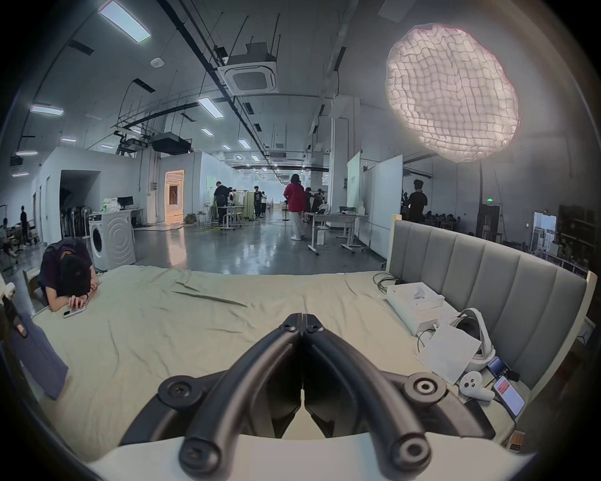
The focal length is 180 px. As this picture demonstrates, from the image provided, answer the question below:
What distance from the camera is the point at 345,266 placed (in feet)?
8.630

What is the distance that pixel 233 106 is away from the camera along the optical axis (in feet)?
12.563

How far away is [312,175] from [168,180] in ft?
20.717

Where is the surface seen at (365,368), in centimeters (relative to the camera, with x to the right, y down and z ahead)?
(2.5, 4.8, 5.3)

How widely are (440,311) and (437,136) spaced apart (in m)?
0.989

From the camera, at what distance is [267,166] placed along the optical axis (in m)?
6.759

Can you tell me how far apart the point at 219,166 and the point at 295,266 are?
6.613 m

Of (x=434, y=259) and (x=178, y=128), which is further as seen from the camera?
(x=178, y=128)

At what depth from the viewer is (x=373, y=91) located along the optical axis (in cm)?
417.8

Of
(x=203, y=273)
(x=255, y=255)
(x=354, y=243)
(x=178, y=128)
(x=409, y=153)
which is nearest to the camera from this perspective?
(x=203, y=273)

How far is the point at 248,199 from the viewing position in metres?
6.552

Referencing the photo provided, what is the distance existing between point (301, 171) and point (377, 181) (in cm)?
431.3

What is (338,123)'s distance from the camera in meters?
5.446

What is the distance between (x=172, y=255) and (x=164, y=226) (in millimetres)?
3772

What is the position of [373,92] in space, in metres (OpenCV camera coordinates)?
(2.441, -4.938, 4.256)

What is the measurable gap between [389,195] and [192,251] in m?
3.808

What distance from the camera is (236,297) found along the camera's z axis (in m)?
0.753

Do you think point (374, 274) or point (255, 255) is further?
point (255, 255)

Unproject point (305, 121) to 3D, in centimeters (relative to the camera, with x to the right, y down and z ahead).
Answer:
(21.9, -490.1, 630.1)

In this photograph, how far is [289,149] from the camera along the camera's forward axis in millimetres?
7089

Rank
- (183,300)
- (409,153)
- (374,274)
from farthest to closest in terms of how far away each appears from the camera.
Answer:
(409,153), (374,274), (183,300)

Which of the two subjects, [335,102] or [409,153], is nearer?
[335,102]

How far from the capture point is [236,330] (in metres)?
0.532
